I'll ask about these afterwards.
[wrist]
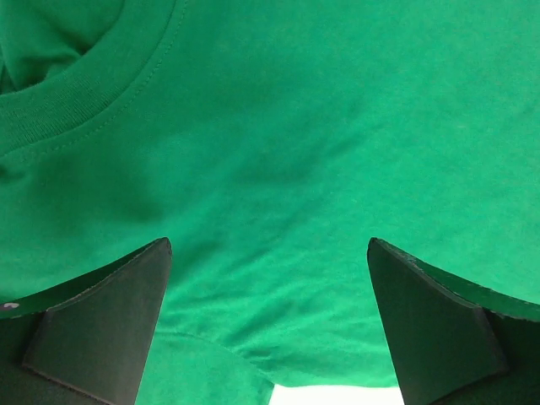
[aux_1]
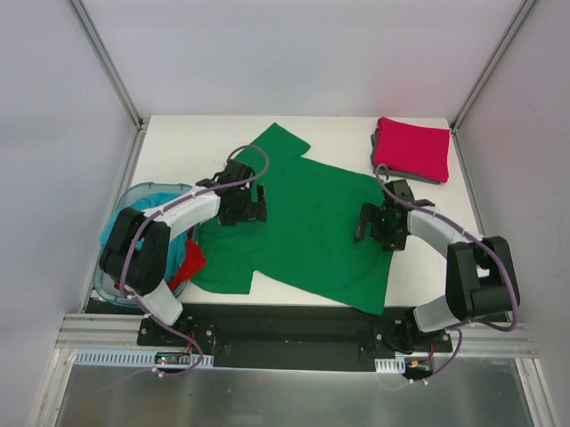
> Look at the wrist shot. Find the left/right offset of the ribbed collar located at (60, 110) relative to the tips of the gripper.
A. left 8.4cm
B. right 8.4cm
A. left 8.4cm
